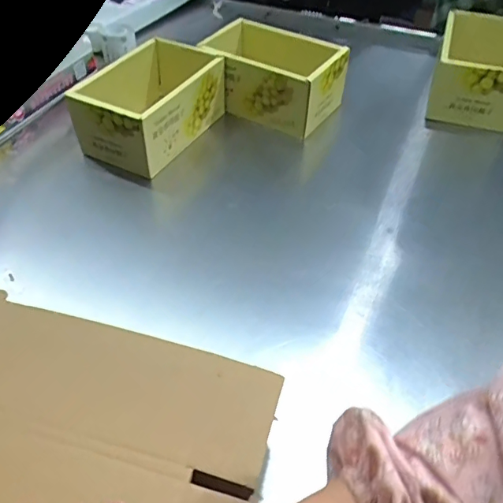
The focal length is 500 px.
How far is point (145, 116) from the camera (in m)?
0.76
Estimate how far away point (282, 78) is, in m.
0.83
